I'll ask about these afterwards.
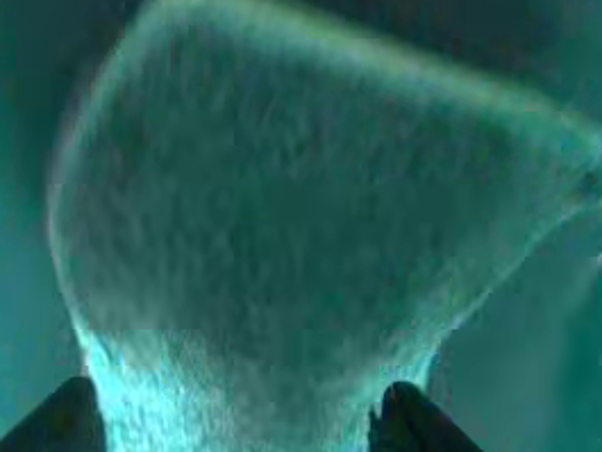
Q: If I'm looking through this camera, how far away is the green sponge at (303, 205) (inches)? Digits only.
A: 3.6
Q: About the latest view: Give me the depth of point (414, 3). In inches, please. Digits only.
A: 4.3
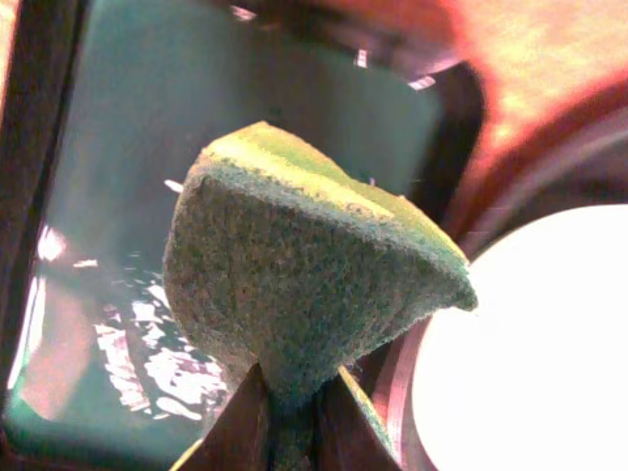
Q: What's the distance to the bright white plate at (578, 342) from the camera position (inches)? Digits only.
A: 10.3
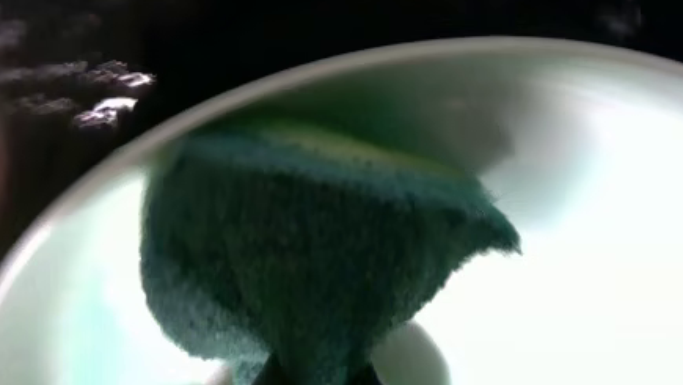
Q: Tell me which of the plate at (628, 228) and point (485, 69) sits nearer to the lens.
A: point (485, 69)
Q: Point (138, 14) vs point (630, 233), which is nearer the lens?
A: point (138, 14)
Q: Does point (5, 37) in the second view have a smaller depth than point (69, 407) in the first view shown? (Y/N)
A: N
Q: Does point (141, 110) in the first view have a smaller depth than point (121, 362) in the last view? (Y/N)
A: Y
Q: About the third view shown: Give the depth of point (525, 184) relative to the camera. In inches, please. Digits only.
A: 4.3
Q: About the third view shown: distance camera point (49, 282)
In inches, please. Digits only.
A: 4.3
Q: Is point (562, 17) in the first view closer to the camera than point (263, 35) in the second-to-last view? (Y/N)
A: Y
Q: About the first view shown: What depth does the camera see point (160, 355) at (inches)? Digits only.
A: 3.8
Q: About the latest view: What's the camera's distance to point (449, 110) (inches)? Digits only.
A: 3.9
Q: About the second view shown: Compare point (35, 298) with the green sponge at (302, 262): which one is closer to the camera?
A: green sponge at (302, 262)
